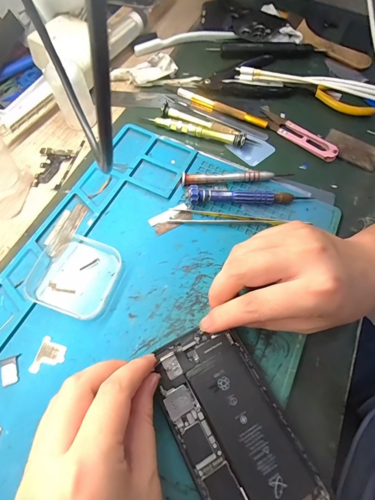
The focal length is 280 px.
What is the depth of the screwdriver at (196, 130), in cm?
30.6
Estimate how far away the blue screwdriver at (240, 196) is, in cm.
26.8
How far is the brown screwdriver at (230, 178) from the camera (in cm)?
28.1
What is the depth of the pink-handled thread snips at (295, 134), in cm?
31.4
